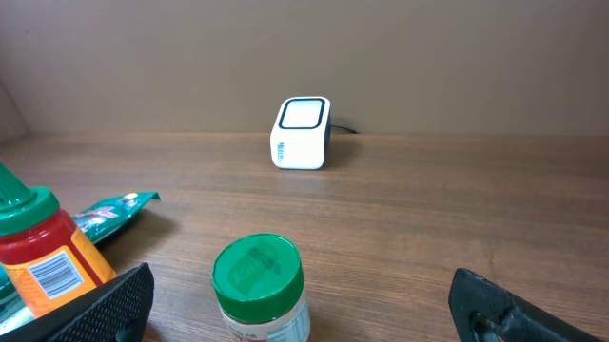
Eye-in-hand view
Operator: How far apart are the fingertips and the jar lid at (257, 275) in mm? Digits only.
Robot: 130
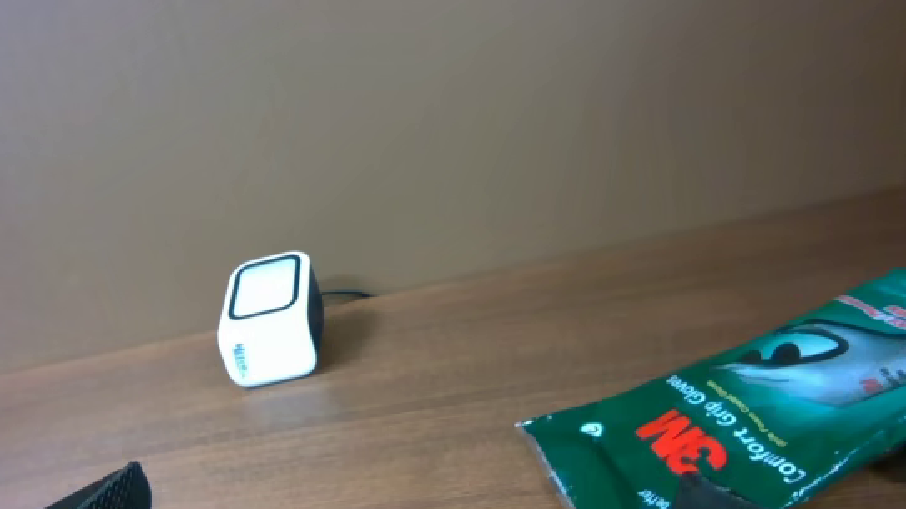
Operator: How far apart are the fingertips and the green packet in mm? Digits only.
Robot: 292
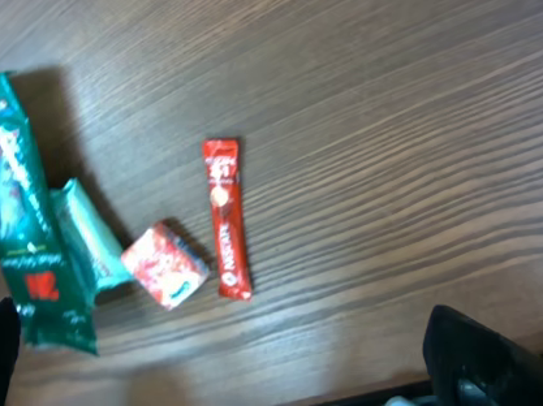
Operator: How far apart are the fingertips and the red sachet at (220, 150) in mm? Digits only.
Robot: 287
